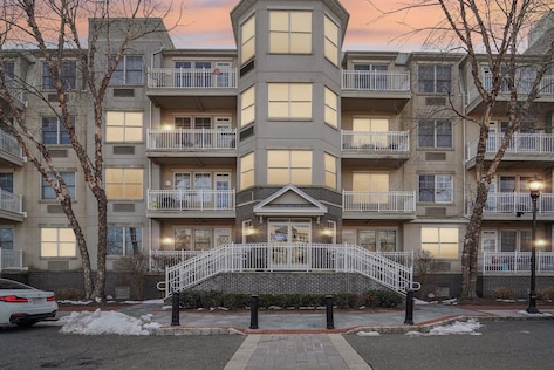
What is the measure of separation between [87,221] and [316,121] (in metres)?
12.6

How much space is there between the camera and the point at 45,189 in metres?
24.3

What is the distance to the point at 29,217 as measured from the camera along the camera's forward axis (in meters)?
24.0

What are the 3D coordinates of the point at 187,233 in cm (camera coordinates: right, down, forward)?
(-457, 250, 2412)

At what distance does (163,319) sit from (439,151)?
16683 mm

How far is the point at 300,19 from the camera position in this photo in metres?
21.4

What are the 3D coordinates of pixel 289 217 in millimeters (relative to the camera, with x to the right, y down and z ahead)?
(567, 1395, 20187)

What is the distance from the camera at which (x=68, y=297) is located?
19.7 m

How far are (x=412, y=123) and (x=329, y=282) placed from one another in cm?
1102

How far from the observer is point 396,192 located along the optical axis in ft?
72.2

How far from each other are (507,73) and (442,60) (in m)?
5.42

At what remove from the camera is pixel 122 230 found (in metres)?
23.7

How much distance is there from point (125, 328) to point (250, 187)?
1039cm

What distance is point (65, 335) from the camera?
36.7 ft

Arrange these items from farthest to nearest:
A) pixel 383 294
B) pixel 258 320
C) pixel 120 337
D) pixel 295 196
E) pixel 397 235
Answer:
pixel 397 235, pixel 295 196, pixel 383 294, pixel 258 320, pixel 120 337

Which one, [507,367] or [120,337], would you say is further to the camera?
[120,337]

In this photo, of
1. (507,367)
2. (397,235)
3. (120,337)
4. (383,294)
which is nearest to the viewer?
(507,367)

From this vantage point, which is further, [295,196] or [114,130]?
[114,130]

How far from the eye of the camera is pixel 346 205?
73.3ft

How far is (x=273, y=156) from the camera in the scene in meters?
20.9

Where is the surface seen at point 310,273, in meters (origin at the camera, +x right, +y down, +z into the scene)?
(1.23, 3.17, 16.70)

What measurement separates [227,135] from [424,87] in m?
10.6
